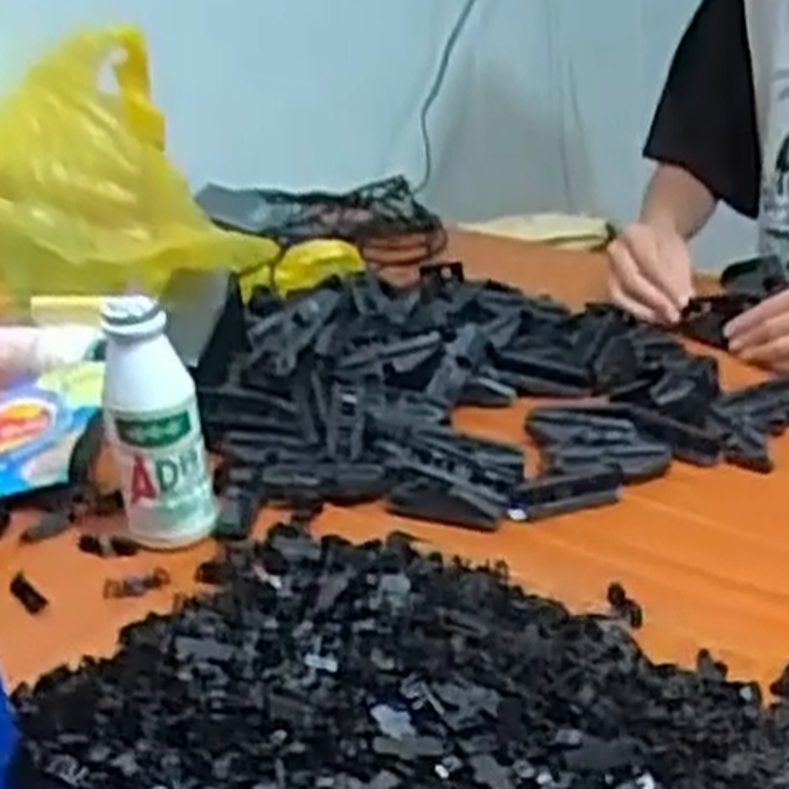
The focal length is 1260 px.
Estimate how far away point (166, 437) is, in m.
0.69
